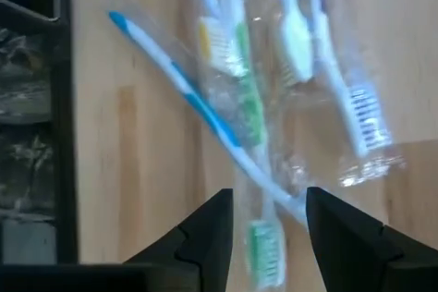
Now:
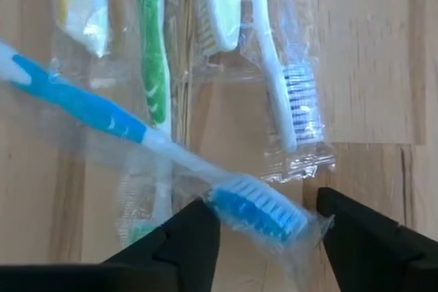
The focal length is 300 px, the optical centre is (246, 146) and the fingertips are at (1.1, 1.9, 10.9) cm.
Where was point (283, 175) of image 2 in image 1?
[359, 176]
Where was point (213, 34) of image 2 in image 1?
[291, 70]
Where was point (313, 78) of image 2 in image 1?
[375, 94]
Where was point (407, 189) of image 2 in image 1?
out of view
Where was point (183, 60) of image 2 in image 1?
[270, 91]
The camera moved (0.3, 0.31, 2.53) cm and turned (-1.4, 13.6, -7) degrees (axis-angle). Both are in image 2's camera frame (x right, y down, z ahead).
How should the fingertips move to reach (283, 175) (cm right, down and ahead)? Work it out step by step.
Match in image 1: (359, 176)
Lens distortion: small
Corrected for the turn = (359, 176) rotated by (1.4, -13.6, 7) degrees = (279, 176)
Shift in x = 279 - 283 = -4 px, too small to triangulate
Depth ≈ 10.8 cm
Right of the camera = (x - centre x) × depth / focal length = (283 - 246) × 10.8 / 300 = 1.3 cm
Down from the camera = (y - centre y) × depth / focal length = (175 - 146) × 10.8 / 300 = 1.0 cm
Offset = (right, down, depth) - fingertips = (1.3, 1.0, 10.8) - (1.1, 1.9, 10.9) = (0.2, -0.9, -0.1) cm
If I closed now, would that point be between the fingertips? yes
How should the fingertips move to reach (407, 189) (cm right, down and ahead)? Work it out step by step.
Match in image 1: out of view, so can't triangulate
Depth ≈ 10.0 cm
Right of the camera = (x - centre x) × depth / focal length = (407 - 246) × 10.0 / 300 = 5.4 cm
Down from the camera = (y - centre y) × depth / focal length = (189 - 146) × 10.0 / 300 = 1.4 cm
Offset = (right, down, depth) - fingertips = (5.4, 1.4, 10.0) - (1.1, 1.9, 10.9) = (4.3, -0.5, -0.9) cm
If I closed now, would that point be between the fingertips? maybe
